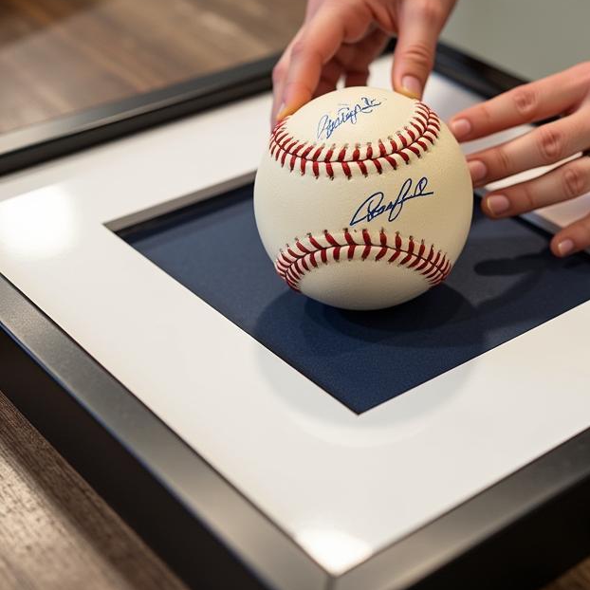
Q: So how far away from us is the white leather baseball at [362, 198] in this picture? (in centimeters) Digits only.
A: 61.1
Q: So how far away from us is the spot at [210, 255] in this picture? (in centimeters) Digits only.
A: 67.0
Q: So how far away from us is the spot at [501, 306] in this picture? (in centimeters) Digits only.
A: 64.8
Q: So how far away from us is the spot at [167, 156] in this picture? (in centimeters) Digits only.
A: 72.5
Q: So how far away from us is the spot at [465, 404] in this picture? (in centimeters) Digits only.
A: 59.8
